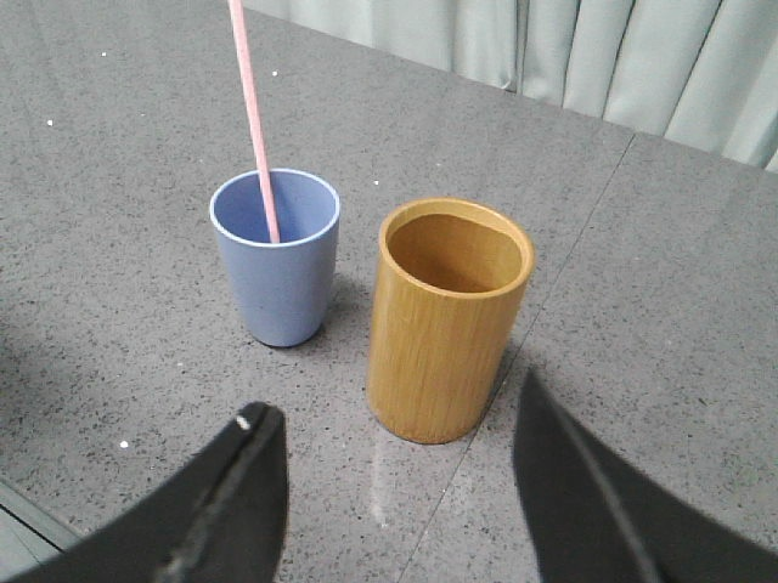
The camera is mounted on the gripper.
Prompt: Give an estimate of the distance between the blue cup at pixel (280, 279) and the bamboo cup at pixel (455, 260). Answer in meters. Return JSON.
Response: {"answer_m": 0.106}

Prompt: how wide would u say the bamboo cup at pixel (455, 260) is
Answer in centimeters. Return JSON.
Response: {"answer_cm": 7.5}

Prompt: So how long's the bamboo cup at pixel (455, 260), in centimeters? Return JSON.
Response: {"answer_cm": 14.7}

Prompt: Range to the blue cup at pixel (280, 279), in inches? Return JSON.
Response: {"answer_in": 14.1}

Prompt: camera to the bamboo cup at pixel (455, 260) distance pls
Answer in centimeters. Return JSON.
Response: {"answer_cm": 36.4}

